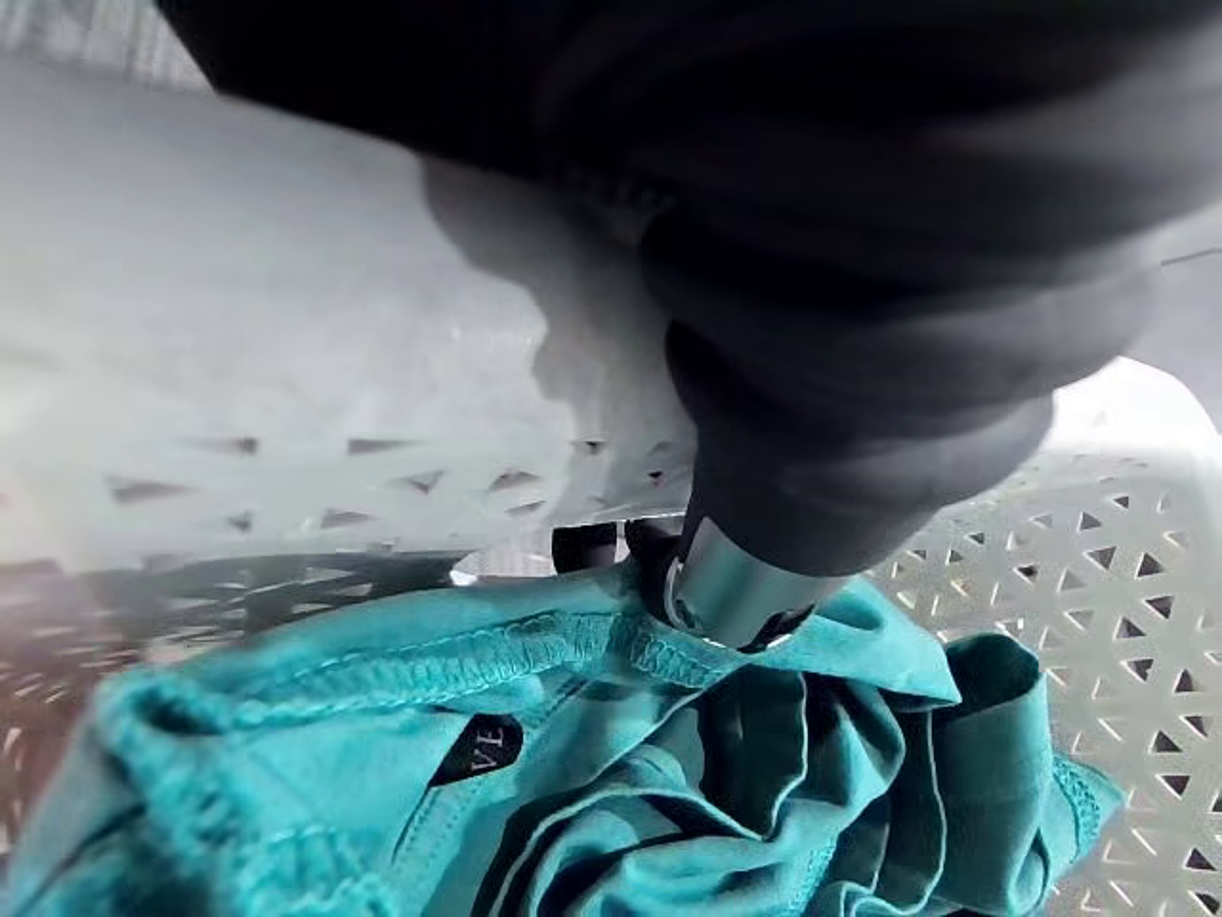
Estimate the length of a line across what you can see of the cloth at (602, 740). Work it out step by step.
Real span ~ 17.5 cm
Edges: (75, 740), (1049, 740)
Apparent span = 1049 - 75 = 974 px
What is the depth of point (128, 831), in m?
0.06
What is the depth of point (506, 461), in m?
0.08
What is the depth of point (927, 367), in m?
0.06
